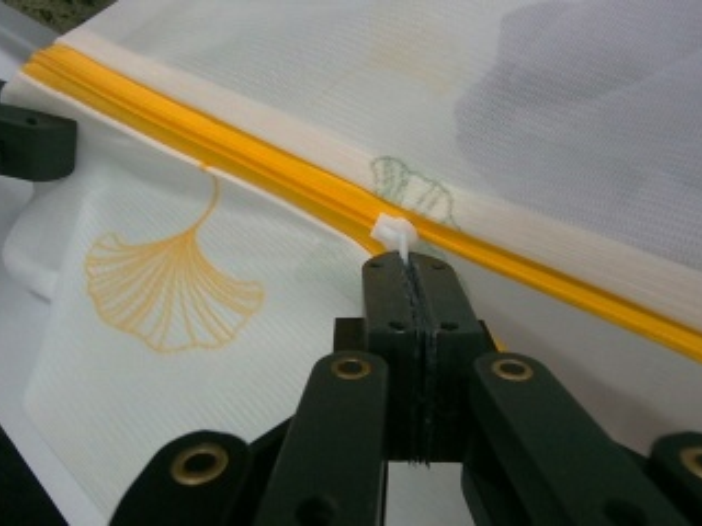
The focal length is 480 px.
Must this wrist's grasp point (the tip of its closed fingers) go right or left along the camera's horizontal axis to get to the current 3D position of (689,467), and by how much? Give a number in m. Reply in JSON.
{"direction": "right", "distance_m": 0.025}

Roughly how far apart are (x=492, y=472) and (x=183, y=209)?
0.11 meters

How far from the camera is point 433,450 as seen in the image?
7.6 centimetres

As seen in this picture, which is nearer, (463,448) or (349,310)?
(463,448)

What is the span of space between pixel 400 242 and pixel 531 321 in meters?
0.04

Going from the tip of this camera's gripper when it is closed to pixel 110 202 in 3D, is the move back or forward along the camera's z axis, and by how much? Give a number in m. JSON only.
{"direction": "forward", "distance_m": 0.034}

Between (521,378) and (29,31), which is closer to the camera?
(521,378)

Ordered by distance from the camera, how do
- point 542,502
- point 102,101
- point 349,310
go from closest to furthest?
1. point 542,502
2. point 349,310
3. point 102,101

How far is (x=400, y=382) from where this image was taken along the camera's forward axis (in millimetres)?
74

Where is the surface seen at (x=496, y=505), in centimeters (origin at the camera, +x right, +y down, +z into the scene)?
(2.0, 3.2, 6.3)

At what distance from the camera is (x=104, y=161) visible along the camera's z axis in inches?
5.96

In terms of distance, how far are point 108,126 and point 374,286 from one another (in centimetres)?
10.9

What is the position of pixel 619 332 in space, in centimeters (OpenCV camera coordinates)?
(6.7, 1.7, 11.6)

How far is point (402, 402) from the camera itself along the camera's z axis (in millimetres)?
75

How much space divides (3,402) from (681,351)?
20.4 centimetres

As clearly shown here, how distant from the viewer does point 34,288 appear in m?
0.18

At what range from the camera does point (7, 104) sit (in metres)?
0.15

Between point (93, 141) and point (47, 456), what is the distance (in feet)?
0.32

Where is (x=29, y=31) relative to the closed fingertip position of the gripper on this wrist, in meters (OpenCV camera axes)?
(-0.196, -0.139, 0.164)

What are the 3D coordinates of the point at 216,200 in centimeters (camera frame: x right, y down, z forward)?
(-3.7, -1.7, 13.2)

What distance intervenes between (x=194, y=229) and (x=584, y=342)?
0.11 meters

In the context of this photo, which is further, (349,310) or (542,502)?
(349,310)

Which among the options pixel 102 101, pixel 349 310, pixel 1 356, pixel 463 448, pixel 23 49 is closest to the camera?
pixel 463 448

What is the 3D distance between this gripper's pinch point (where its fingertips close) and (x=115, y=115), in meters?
0.10

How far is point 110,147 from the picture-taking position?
0.487 feet

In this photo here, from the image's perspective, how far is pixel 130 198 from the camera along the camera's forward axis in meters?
0.14

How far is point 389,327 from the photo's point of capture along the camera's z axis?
0.07 m
